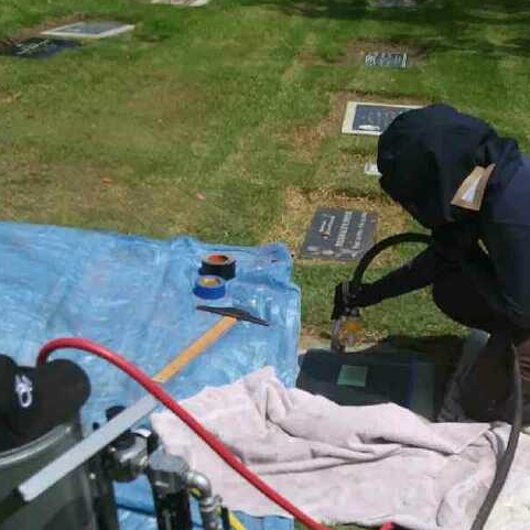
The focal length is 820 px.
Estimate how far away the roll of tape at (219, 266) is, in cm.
440.2
